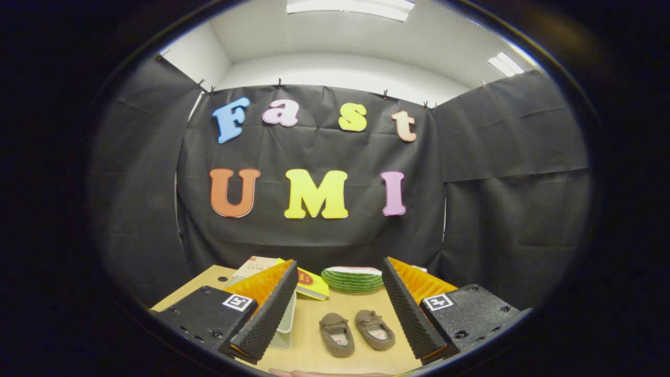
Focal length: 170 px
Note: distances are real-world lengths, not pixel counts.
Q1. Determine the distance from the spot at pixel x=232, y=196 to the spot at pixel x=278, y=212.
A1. About 0.309 meters apart.

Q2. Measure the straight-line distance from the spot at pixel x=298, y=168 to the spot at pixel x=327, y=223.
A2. Looks like 0.392 meters.

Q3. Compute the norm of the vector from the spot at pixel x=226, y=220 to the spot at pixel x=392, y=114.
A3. Around 1.358 meters.

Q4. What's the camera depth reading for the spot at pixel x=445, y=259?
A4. I'd estimate 0.900 meters.

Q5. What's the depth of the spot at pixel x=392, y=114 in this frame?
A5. That's 1.060 meters.

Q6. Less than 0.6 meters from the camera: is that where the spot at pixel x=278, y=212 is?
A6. no

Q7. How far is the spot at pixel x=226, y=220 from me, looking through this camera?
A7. Looks like 0.806 meters.

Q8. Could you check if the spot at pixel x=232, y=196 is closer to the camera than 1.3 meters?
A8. yes

